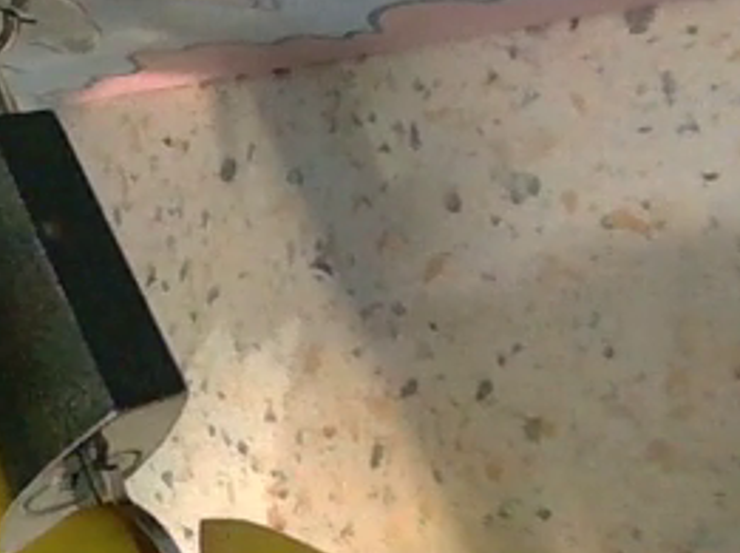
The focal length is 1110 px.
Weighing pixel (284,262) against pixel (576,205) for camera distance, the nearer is pixel (576,205).
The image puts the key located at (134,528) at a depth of 8.9 cm.
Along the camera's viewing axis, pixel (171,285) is 15.2 cm out.
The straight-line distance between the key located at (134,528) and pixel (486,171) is 4.6 cm.
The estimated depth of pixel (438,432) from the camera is 11.1 cm.
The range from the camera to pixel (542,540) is 10.0 cm.
